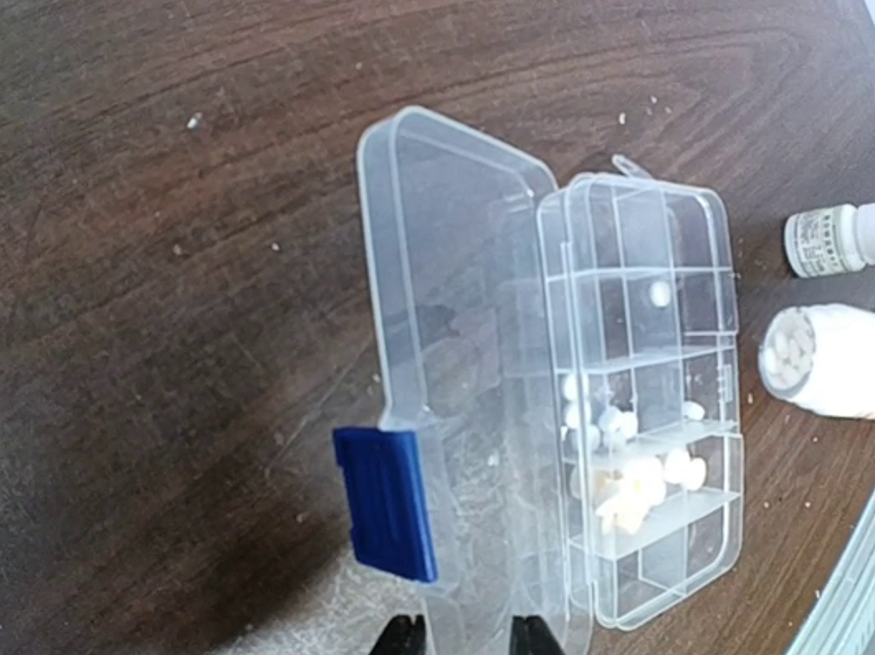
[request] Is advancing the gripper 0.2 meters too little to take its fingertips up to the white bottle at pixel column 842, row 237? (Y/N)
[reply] N.
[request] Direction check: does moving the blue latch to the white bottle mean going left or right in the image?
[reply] Right.
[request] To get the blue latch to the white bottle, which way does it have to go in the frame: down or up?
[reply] Up.
